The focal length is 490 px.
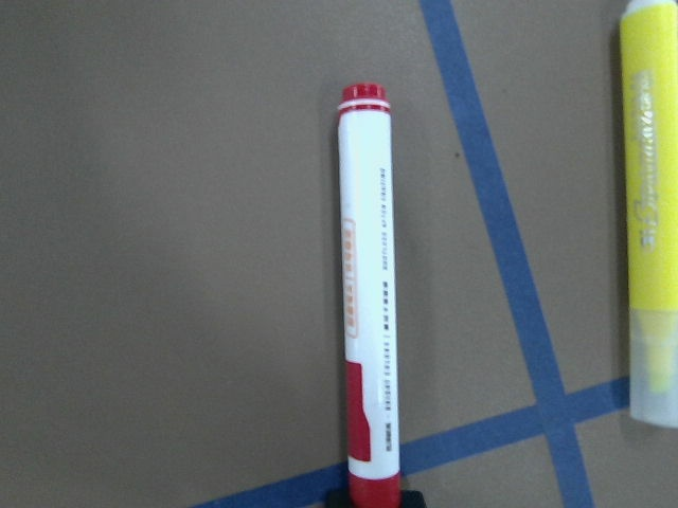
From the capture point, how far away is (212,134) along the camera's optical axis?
0.152 meters

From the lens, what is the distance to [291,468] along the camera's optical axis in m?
0.153

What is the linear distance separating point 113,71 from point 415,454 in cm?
15.2

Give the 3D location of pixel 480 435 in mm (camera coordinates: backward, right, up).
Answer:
(-158, 45, -58)

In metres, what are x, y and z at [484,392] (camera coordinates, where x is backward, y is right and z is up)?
(-0.158, 0.047, -0.044)

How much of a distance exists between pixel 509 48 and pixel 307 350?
11.7cm

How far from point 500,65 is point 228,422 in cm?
14.3

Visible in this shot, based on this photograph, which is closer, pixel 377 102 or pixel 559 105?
pixel 377 102

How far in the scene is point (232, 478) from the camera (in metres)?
0.152

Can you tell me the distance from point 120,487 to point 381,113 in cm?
13.8

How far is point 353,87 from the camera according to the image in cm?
14.2

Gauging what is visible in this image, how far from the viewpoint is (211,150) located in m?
0.152

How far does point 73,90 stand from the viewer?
15.0 centimetres

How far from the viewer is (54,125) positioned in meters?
0.149

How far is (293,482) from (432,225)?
0.092 metres

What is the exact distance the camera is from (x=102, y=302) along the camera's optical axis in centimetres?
15.1

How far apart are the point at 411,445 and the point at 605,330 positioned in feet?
0.242

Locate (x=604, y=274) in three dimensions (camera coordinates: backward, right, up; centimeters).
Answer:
(-16.1, 8.7, -0.6)

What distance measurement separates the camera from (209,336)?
15.2 cm
